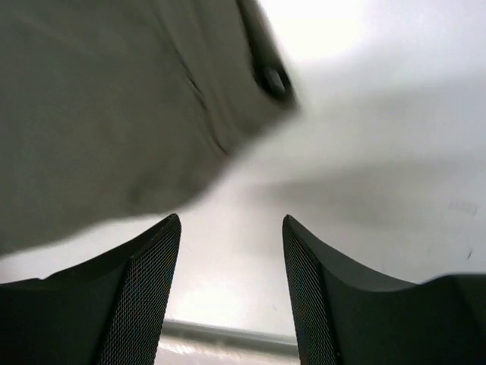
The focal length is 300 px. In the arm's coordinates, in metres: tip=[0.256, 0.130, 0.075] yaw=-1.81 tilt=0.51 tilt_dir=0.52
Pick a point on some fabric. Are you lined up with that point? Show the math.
Fabric: at (130, 98)
Spot straight below the gripper: (269, 166)
Gap right in the image ≈ -0.105 m
Gap up in the image ≈ 0.037 m
Image right, in the arm's axes = (cos(yaw), sin(yaw)) = (cos(-1.81), sin(-1.81)) = (-0.237, -0.972)
Image up, in the arm's axes = (-sin(yaw), cos(yaw)) = (0.972, -0.237)
Move = gap right × image right + gap up × image up = -0.105 × (-0.237, -0.972) + 0.037 × (0.972, -0.237) = (0.061, 0.093) m
Target = tip + move = (0.256, 0.130) + (0.061, 0.093) = (0.317, 0.223) m
Distance to move = √(0.061² + 0.093²) = 0.111 m
Lined up (within 0.02 m)? 0.111 ≥ 0.02, so no
